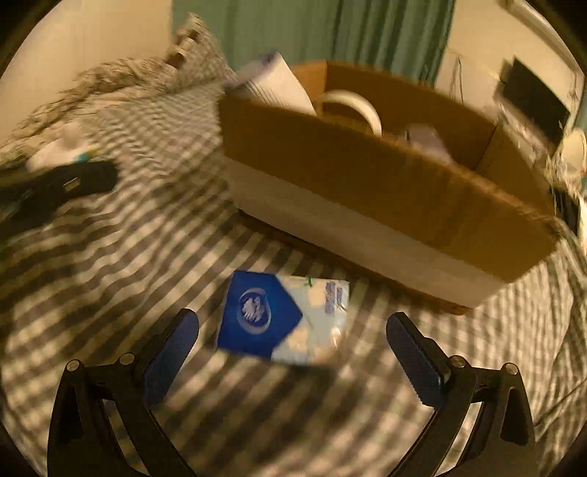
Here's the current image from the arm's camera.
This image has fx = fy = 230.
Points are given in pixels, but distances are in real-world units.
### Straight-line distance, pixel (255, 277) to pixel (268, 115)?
9.0 cm

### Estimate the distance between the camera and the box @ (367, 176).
9.3 cm

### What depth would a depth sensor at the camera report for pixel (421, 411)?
9.1 cm

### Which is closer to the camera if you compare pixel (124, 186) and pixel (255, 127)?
pixel (255, 127)

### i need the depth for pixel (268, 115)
9.4 cm

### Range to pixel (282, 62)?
10.2 cm

